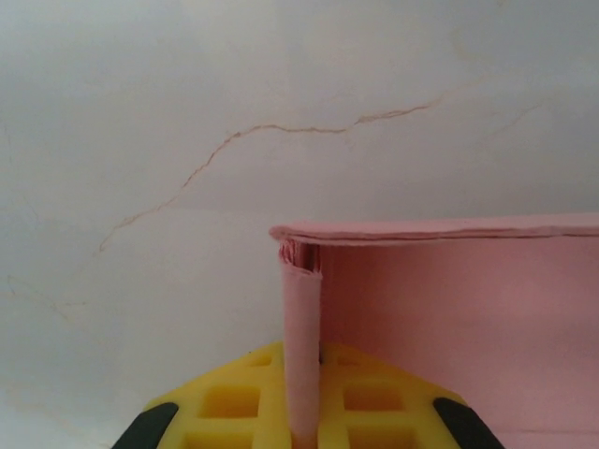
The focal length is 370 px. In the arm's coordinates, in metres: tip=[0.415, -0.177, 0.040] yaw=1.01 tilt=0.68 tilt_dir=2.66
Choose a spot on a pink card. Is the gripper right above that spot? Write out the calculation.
Pink card: at (483, 306)
Spot straight below the gripper: (311, 351)
Error right in the picture ≈ 0.052 m
Error up in the picture ≈ 0.014 m
Picture right, in the arm's axes = (cos(yaw), sin(yaw)) = (cos(1.01), sin(1.01)) = (0.532, 0.847)
Picture up, in the arm's axes = (-sin(yaw), cos(yaw)) = (-0.847, 0.532)
Move = error right · picture right + error up · picture up = 0.052 · (0.532, 0.847) + 0.014 · (-0.847, 0.532) = (0.016, 0.051) m
Goal = tip + move = (0.415, -0.177) + (0.016, 0.051) = (0.431, -0.126) m
Distance to move = √(0.016² + 0.051²) = 0.053 m
Lined up (within 0.02 m)? 0.053 ≥ 0.02, so no
